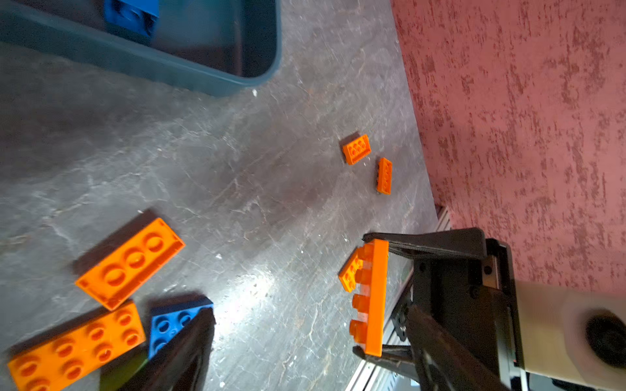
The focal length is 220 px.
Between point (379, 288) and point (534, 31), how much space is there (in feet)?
2.016

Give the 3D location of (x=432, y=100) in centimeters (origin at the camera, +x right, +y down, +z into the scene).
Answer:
(33.3, -24.0, 60.4)

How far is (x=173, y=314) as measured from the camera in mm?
186

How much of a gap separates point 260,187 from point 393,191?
1.071 feet

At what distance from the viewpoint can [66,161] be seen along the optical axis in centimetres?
16.2

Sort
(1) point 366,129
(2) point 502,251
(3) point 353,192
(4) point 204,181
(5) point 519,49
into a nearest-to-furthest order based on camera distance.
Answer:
(2) point 502,251, (4) point 204,181, (3) point 353,192, (1) point 366,129, (5) point 519,49

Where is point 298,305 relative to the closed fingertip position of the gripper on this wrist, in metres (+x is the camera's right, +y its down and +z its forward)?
(-0.016, 0.090, 0.202)

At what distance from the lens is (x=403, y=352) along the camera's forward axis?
6.14 inches

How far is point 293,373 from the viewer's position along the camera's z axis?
286mm

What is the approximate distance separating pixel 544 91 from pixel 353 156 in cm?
44.9

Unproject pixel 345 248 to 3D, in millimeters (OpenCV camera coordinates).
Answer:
(58, 84, 366)

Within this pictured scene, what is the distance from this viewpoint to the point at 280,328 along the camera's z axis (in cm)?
27.7

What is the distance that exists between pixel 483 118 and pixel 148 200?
0.696m

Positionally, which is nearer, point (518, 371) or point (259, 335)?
point (518, 371)

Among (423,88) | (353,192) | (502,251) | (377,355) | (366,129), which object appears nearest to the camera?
(377,355)

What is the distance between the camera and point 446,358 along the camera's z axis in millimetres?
69

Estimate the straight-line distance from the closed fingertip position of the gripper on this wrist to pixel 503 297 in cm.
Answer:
14.1

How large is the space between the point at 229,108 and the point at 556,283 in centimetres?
88.1

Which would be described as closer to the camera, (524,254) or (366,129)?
(366,129)

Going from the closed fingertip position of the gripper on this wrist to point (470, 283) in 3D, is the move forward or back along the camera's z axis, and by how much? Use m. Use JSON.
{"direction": "forward", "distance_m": 0.072}

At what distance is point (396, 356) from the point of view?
13.7 centimetres

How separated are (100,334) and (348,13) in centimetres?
52.5

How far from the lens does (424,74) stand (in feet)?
1.937

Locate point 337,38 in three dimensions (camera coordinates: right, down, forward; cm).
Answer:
(4.7, -25.1, 38.1)

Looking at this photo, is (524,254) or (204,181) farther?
(524,254)

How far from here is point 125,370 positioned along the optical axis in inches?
6.71

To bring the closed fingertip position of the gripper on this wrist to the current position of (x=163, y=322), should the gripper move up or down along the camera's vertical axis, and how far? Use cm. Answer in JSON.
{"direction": "down", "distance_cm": 4.8}
